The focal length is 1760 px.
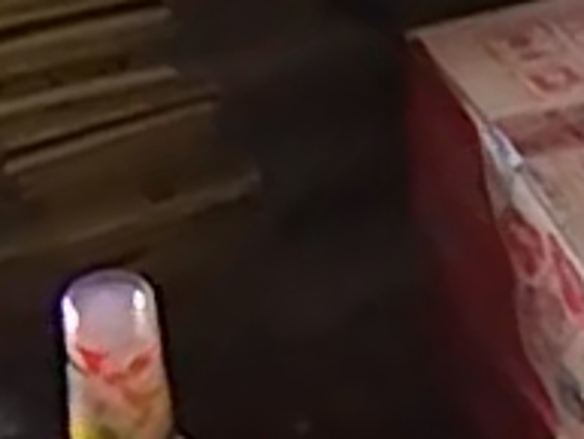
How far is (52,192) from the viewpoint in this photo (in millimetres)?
1040

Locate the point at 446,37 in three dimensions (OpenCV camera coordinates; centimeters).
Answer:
(8.1, -9.6, 92.4)

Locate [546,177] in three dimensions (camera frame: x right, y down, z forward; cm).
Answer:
(12.1, -2.0, 83.5)

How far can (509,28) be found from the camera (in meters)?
0.937

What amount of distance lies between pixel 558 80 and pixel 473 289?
19.4 cm

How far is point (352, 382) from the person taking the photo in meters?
1.097

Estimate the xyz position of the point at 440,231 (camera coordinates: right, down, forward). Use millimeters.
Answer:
(89, 7, 1049)

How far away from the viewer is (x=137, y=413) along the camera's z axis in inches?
31.45

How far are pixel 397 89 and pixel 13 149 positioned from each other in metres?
0.230

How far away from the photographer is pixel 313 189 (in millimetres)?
1088

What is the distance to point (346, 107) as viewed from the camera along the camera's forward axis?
107.5 centimetres

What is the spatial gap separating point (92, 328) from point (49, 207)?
0.851 ft

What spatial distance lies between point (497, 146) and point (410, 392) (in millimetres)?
284

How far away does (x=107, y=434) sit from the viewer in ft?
2.620

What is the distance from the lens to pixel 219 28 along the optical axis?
40.92 inches

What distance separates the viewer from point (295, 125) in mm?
1075
